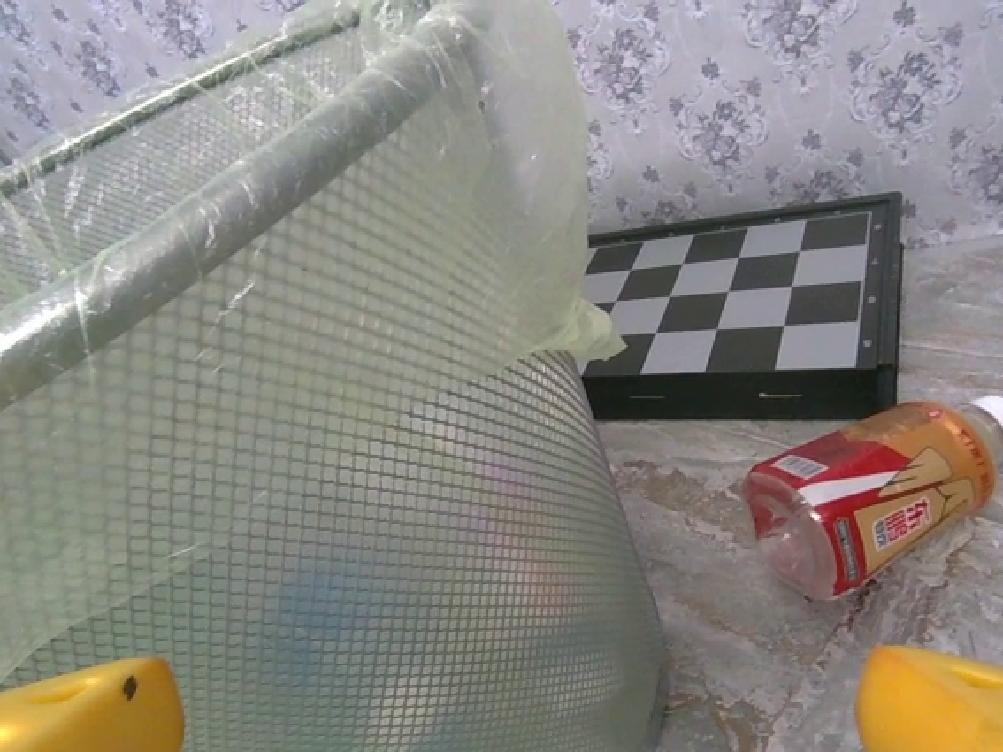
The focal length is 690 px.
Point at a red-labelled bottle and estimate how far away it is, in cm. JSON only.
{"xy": [871, 494], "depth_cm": 28.3}
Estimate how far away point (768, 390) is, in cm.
39.5
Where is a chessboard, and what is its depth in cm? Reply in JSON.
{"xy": [740, 308], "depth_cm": 43.7}
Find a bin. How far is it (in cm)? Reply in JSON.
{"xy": [280, 514], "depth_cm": 13.0}
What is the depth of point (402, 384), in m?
0.135
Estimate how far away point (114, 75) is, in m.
0.623
